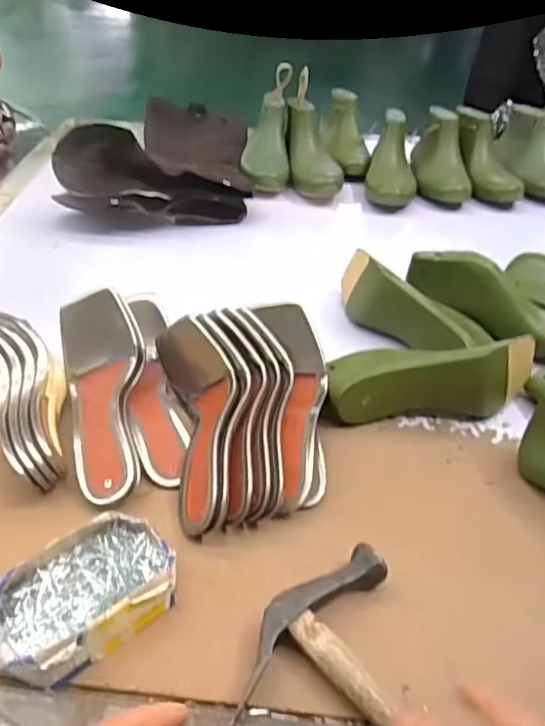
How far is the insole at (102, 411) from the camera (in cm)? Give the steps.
Endpoints: (99, 289), (120, 501)
Physical size: about 19.9 cm
Size in pixels = sqrt((120 - 99)^2 + (501 - 289)^2) = 213 px
Focal length: about 590 px
Depth = focal length * physical size / size in pixels = 590 * 19.9 / 213 = 55.1 cm
